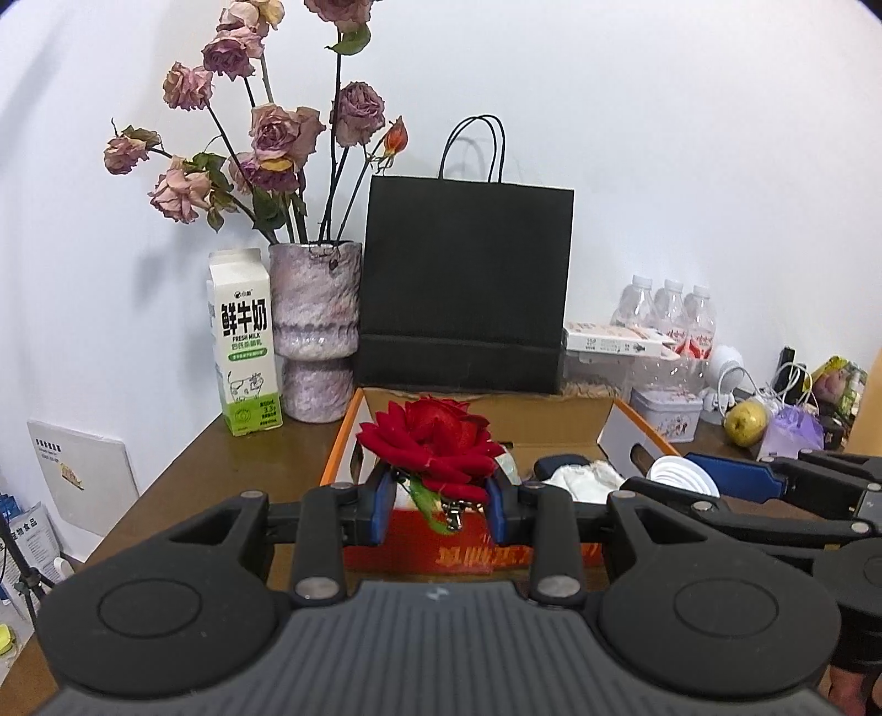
Would a student be correct in claiming the camera is closer to the mottled purple vase than to the red fabric rose near x=433, y=438?
No.
Would the mottled purple vase need a longer hook than the red fabric rose near x=433, y=438 to pull it in to the camera?
Yes.
Which of the red fabric rose near x=433, y=438 or the mottled purple vase would a wiper moving downward from the image's top border reach sooner?
The mottled purple vase.
